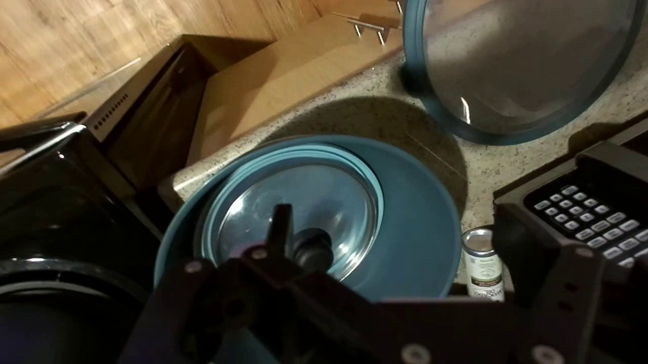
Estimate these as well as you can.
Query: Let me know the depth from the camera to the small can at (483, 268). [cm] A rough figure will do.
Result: 53 cm from the camera.
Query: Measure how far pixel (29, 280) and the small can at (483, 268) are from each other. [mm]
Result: Around 540 mm, point to point.
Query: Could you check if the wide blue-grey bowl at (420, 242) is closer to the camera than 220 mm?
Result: No.
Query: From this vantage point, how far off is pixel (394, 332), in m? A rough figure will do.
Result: About 0.07 m.
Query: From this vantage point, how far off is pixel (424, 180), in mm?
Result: Maybe 350 mm.
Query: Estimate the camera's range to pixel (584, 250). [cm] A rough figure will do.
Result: Roughly 12 cm.
